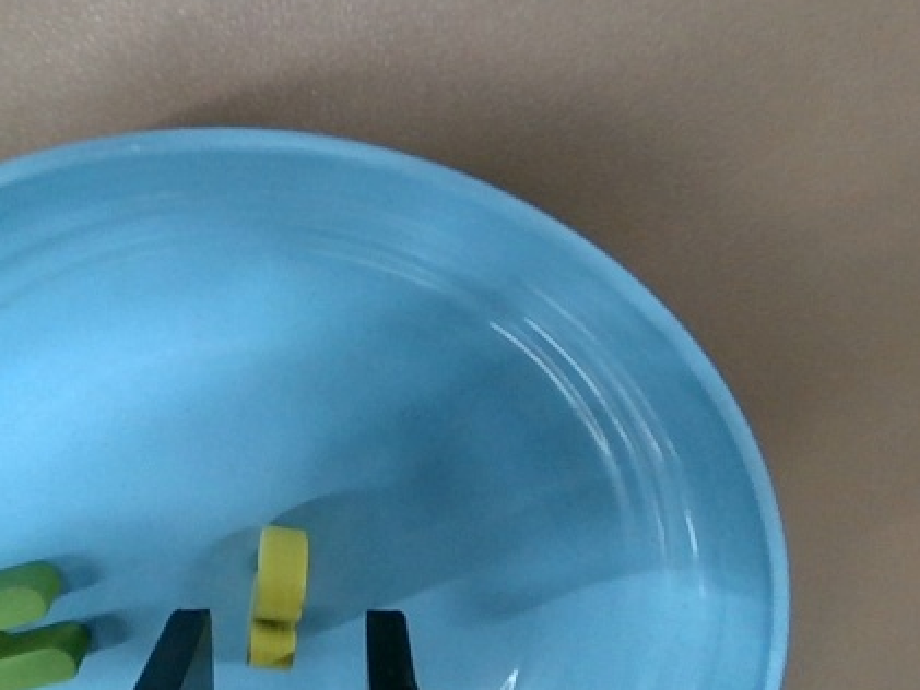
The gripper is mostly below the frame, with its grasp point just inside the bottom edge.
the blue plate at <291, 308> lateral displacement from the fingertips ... 0.2 centimetres right
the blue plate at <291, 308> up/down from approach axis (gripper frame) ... 6.9 centimetres up
